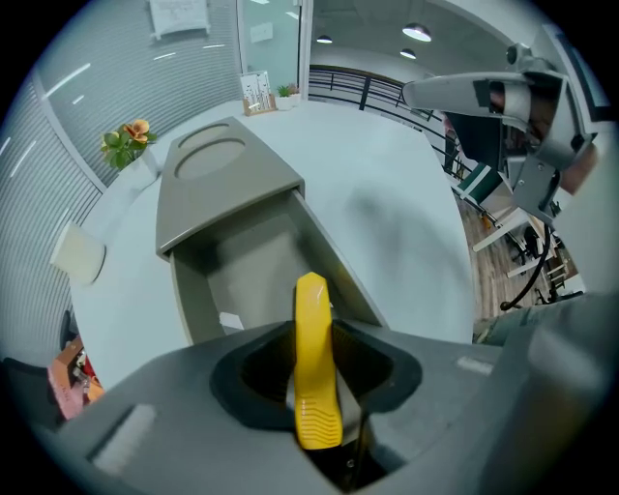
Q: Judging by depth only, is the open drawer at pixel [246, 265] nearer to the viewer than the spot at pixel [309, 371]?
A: No.
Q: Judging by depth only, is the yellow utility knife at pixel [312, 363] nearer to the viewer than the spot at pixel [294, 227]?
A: Yes.
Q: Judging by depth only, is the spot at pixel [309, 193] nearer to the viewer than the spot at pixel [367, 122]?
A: Yes.
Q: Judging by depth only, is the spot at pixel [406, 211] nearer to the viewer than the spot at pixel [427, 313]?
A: No.
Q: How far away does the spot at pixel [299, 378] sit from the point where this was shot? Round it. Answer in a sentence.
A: Seen from the camera, the spot at pixel [299, 378] lies at a depth of 8 cm.
